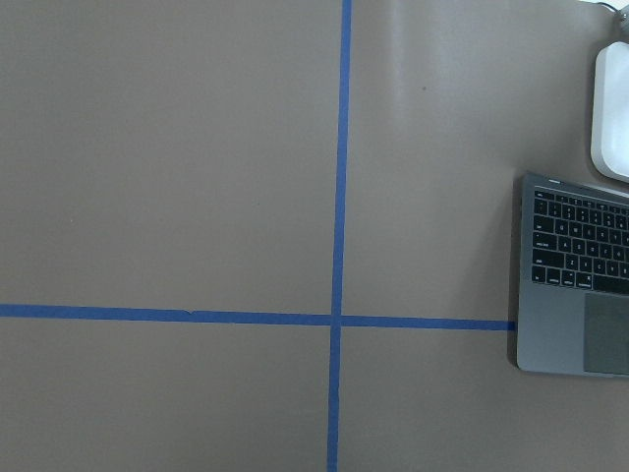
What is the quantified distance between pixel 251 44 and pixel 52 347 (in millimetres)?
324

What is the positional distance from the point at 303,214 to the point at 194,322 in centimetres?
14.0

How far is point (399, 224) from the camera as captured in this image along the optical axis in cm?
46.2

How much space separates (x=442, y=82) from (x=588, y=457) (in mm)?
434

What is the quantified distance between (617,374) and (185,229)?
0.488m

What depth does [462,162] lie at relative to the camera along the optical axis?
492 millimetres

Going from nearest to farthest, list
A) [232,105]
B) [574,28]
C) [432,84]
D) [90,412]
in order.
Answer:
[90,412] → [232,105] → [432,84] → [574,28]

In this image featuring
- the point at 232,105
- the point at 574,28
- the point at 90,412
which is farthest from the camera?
the point at 574,28

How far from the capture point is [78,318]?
375mm

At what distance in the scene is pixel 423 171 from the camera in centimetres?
47.7

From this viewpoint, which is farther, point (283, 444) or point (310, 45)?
point (310, 45)

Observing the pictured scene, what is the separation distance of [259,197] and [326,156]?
0.079 m

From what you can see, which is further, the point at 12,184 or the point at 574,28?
the point at 574,28

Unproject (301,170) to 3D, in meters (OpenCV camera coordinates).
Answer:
(-0.013, -0.065, 0.442)

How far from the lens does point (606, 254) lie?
0.519m

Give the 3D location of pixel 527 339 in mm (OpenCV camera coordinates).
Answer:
(222, 106, 477)

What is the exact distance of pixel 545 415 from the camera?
479 mm

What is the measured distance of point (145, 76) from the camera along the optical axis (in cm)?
41.4

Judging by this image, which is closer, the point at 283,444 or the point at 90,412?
the point at 90,412

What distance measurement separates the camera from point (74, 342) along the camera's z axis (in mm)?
372

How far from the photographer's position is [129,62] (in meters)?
0.412

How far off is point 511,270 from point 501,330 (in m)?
0.065

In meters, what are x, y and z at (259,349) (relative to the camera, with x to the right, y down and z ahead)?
(-0.049, 0.100, 0.410)
